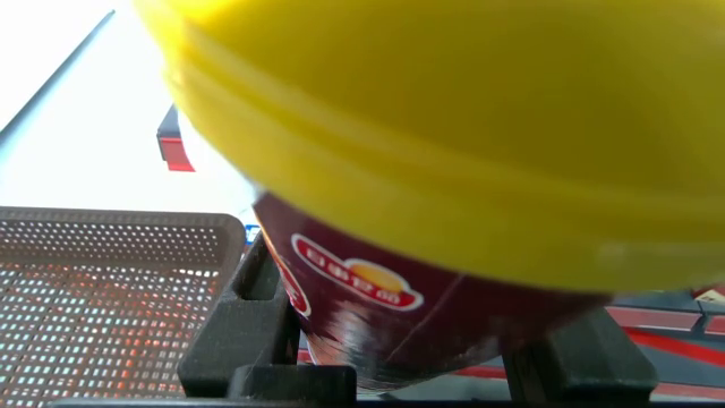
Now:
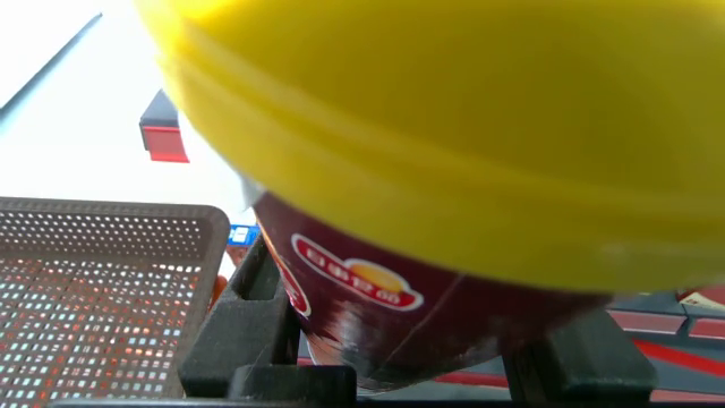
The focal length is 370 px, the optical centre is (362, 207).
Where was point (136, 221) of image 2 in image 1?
[156, 229]
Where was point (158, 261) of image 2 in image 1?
[177, 266]
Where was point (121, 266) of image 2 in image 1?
[143, 271]
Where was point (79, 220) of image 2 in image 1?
[104, 229]
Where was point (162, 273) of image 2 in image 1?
[182, 278]
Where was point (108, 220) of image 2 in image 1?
[130, 229]
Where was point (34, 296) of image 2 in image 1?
[65, 300]
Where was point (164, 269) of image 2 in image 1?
[184, 273]
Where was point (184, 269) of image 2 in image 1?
[202, 273]
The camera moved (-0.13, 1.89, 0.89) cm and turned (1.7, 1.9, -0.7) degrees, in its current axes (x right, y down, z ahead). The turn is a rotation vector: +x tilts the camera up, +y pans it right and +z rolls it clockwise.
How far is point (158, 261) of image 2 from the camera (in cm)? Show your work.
Same point in image 1: (177, 266)
Lens distortion: small
With the camera's turn undone = (177, 266) rotated by (-1.7, -1.9, 0.7) degrees = (160, 276)
Disparity in y = 276 - 261 = 15 px
Pixels from centre = 276 - 207 = 69 px
Depth = (focal length * move down - pixels from centre * move ahead) / disparity = (370 * 1.89 - 69 * 0.89) / 15 = (699.3 - 61.41) / 15 = 637.89 / 15 = 42.5 cm
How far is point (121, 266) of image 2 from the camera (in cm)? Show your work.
Same point in image 1: (143, 271)
Lens distortion: small
With the camera's turn undone = (143, 271) rotated by (-1.7, -1.9, 0.7) degrees = (124, 281)
Disparity in y = 281 - 266 = 15 px
Pixels from centre = 281 - 207 = 74 px
Depth = (focal length * move down - pixels from centre * move ahead) / disparity = (370 * 1.89 - 74 * 0.89) / 15 = (699.3 - 65.86) / 15 = 633.44 / 15 = 42.2 cm
